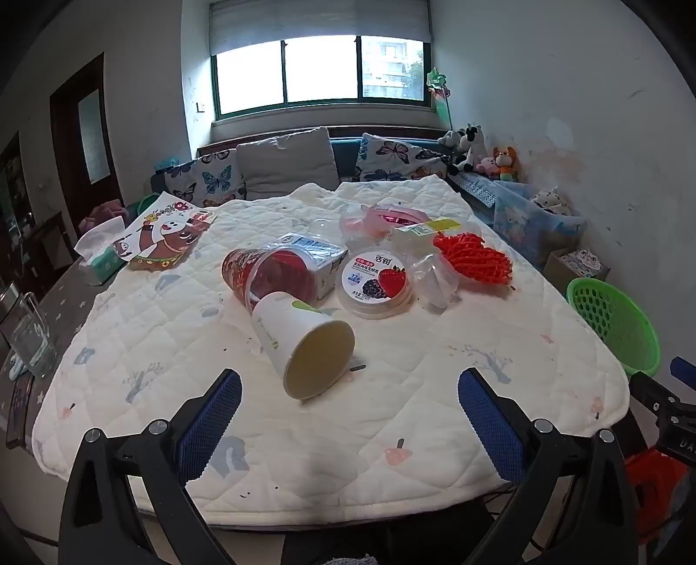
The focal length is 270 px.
[request] When you look at this picture and think about how far things are from the camera, which would you say is nearer, the cartoon picture sheet at pixel 172,224 or the red plastic cup at pixel 255,273?
[reply] The red plastic cup.
[request] How long is the paper cup at pixel 308,346 in actual size? Give it in centimetres.
[reply] 9.6 cm.
